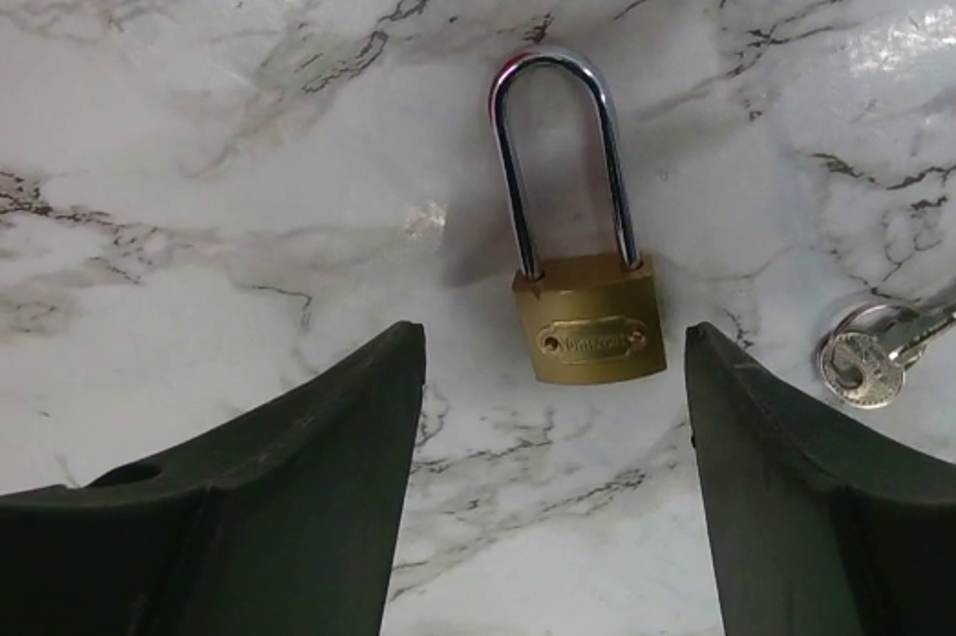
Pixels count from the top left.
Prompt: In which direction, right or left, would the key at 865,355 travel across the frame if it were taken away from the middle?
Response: right

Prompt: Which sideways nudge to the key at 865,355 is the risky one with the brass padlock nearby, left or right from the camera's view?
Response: left

